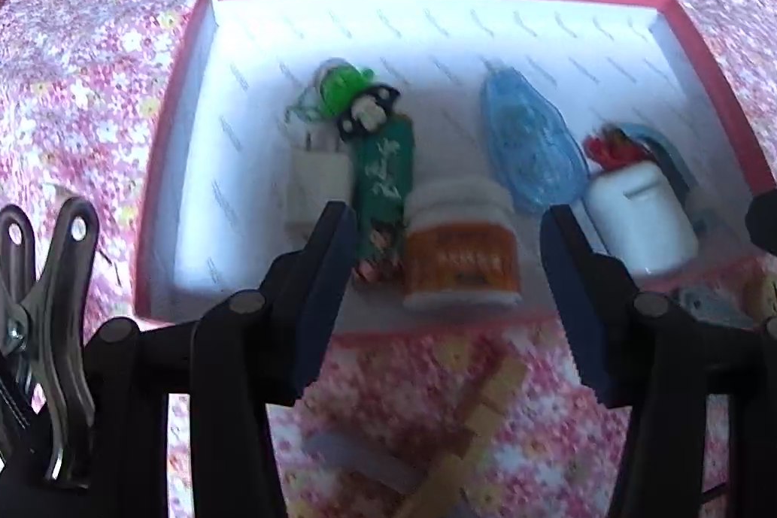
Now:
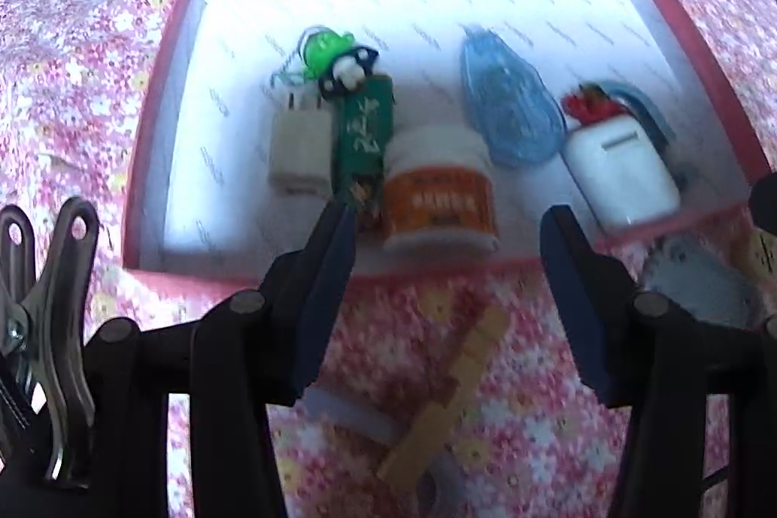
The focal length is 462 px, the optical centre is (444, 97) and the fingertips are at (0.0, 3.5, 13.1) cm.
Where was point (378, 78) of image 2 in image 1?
[399, 118]
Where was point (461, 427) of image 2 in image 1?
[475, 472]
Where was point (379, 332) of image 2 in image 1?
[396, 380]
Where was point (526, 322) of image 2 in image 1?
[542, 370]
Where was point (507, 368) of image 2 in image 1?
[522, 415]
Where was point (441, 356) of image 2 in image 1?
[458, 404]
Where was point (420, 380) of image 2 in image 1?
[436, 427]
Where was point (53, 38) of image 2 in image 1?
[58, 55]
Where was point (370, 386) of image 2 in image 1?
[386, 432]
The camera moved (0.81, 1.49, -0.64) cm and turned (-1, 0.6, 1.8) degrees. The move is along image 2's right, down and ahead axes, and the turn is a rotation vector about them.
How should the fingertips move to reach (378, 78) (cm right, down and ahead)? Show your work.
Same point in image 1: (399, 118)
Lens distortion: small
With the camera's turn undone = (399, 118) rotated by (1, -0.6, -1.8) degrees = (395, 111)
Disparity in y = 111 - 78 = 33 px
Pixels from centre = 111 - 97 = 14 px
Depth = (focal length * move down - pixels from centre * move ahead) / disparity = (462 * 1.49 - 14 * (-0.64)) / 33 = (688.38 - (-8.96)) / 33 = 697.34 / 33 = 21.1 cm
Right of the camera = (x - centre x) * depth / focal length = (378 - 444) * 21.1 / 462 = -3.0 cm
Down from the camera = (y - centre y) * depth / focal length = (78 - 97) * 21.1 / 462 = -0.9 cm
Offset = (right, down, depth) - fingertips = (-3.0, -0.9, 21.1) - (0.0, 3.5, 13.1) = (-3.0, -4.4, 8.0) cm
Between the fingers? no
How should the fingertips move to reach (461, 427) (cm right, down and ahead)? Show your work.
Same point in image 1: (475, 472)
Lens distortion: too large to triangulate
Depth by eye ≈ 13.5 cm
Right of the camera ≈ 0.6 cm
Down from the camera ≈ 11.9 cm
Offset = (right, down, depth) - fingertips = (0.6, 11.9, 13.5) - (0.0, 3.5, 13.1) = (0.6, 8.4, 0.4) cm
Between the fingers? no
